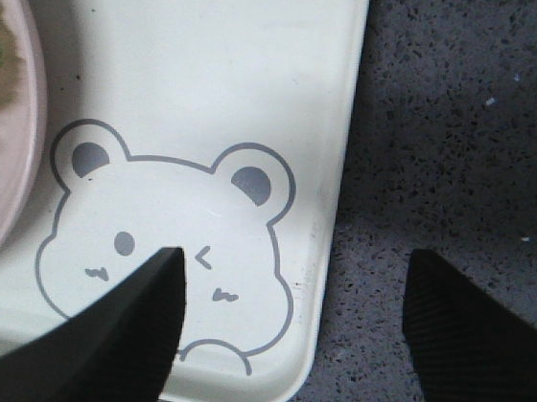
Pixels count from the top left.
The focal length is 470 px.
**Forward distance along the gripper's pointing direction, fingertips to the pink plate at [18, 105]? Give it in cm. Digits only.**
9.7

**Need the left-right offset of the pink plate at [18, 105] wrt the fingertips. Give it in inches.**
left 4.6

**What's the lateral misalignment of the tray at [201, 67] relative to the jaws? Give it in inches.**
left 1.4

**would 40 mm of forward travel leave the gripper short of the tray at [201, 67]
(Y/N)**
Y.

